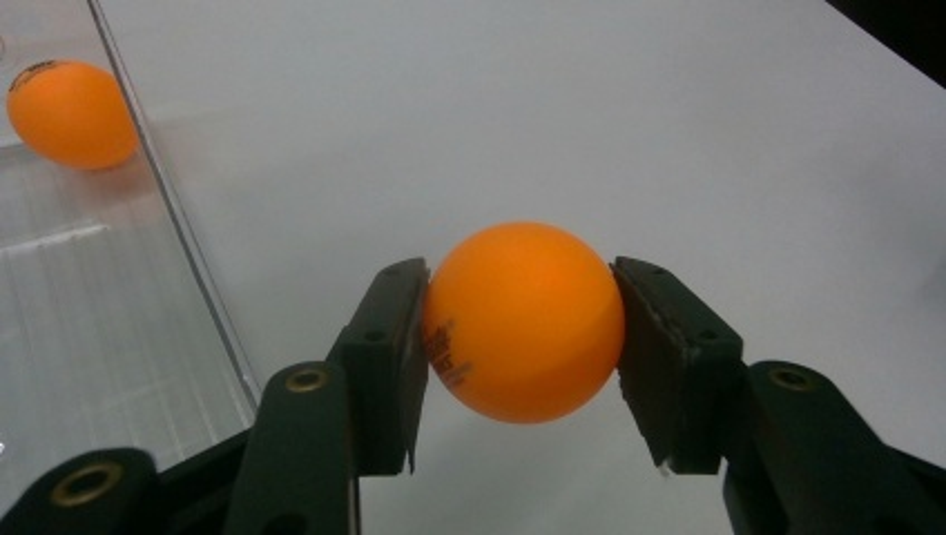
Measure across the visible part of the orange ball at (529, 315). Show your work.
Actual size ≈ 3.3 cm
Endpoints: (453, 392), (593, 252)
Size in pixels = √((593 − 453)² + (392 − 252)²) = 198 px
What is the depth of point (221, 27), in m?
0.262
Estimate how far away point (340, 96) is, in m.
0.257
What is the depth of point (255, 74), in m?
0.251
